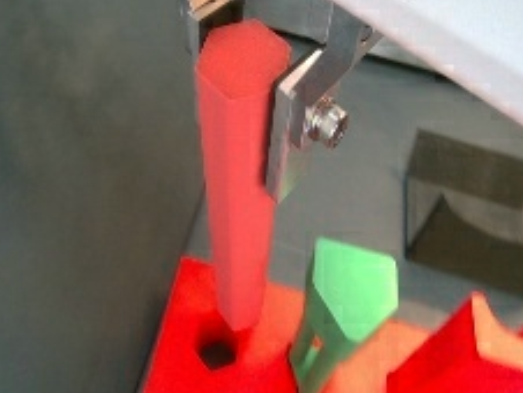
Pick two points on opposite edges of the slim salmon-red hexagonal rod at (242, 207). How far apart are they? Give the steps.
Real size ~ 15.8 cm
Opposite edges: (242, 24), (242, 329)
Size in the image = 329 - 24 = 305 px
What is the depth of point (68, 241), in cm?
26.2
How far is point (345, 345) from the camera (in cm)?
16.5
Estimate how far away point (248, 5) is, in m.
0.494
